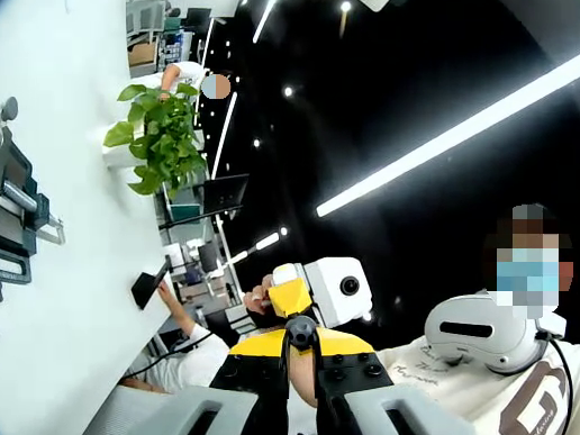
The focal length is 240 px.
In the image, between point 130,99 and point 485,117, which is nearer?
point 130,99

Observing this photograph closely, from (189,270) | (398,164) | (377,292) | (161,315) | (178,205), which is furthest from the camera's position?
(189,270)

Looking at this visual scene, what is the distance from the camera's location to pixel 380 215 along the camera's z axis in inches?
111.26

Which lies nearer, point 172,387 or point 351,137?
point 172,387

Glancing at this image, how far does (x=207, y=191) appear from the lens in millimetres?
1654

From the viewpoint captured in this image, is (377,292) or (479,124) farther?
(377,292)

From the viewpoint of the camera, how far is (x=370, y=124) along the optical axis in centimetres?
246.6

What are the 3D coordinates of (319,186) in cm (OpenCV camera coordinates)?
(43.7, -46.7, 346.0)

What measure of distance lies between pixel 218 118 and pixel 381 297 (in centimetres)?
514.8

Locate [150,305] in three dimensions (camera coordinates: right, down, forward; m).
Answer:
(-0.476, 0.290, 0.661)

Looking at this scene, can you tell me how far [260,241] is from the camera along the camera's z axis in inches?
204.75

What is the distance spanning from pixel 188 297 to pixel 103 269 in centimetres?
432.5

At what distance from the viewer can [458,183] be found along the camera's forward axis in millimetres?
1910

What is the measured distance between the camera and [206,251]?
12.725ft

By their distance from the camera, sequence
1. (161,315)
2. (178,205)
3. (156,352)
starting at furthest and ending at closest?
(178,205)
(156,352)
(161,315)

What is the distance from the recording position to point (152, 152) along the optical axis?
0.507 m

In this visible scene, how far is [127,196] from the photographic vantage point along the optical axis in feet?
2.374

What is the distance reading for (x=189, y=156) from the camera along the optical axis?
1.911 ft

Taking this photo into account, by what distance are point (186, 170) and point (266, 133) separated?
150.09 inches

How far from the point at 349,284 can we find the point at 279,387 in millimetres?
190

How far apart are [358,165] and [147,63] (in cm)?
355.5

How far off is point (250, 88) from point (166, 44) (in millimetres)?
2375

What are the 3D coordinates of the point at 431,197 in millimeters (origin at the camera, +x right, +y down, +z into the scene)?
(1502, -232, 2210)
